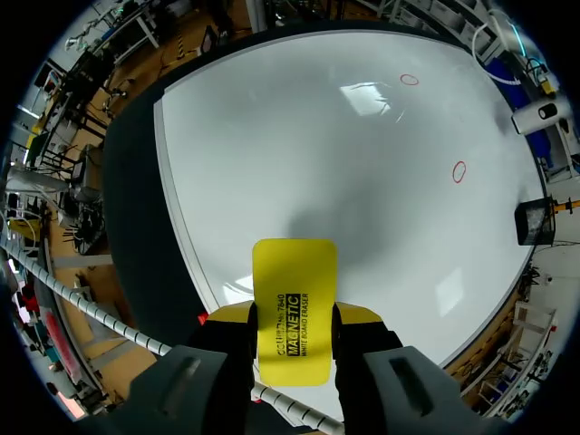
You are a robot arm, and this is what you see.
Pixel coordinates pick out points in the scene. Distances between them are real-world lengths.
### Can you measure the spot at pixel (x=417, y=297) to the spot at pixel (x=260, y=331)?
17.9 cm.

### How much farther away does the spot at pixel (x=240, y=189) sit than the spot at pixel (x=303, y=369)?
9.6 cm.

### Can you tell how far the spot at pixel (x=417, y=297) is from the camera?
17.2 cm.

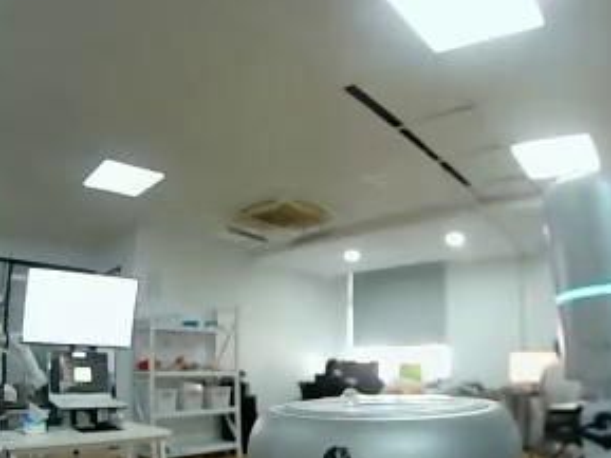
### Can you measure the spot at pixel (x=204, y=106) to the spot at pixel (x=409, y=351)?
397.5 cm.

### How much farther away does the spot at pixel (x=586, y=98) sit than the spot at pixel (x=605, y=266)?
202.8 cm.

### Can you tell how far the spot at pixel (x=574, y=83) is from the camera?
224.3 cm.

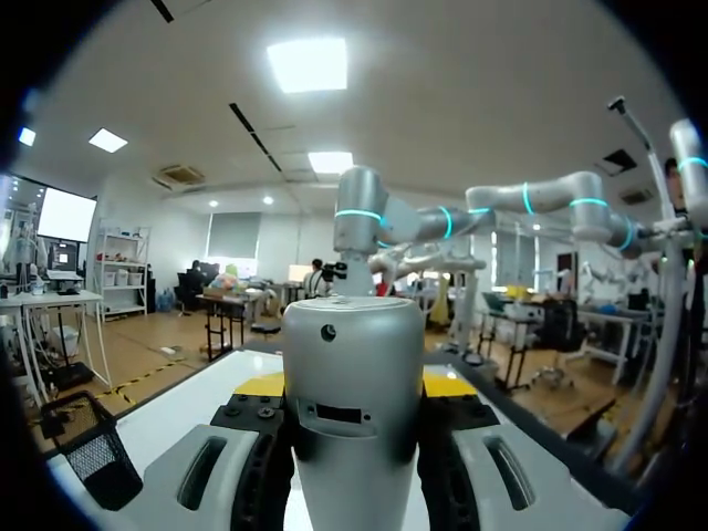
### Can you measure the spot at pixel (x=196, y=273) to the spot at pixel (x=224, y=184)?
218.8 cm.

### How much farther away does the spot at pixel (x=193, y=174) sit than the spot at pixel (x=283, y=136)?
63.6 cm.

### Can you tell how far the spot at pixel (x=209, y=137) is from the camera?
214.9 cm.

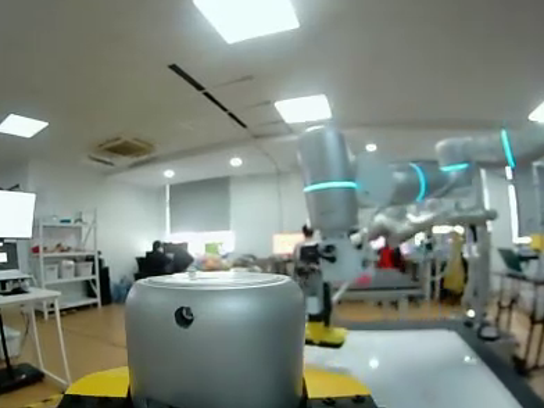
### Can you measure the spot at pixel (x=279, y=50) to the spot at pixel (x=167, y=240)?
463.6 cm.

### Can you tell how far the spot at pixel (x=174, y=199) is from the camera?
584.4 cm.

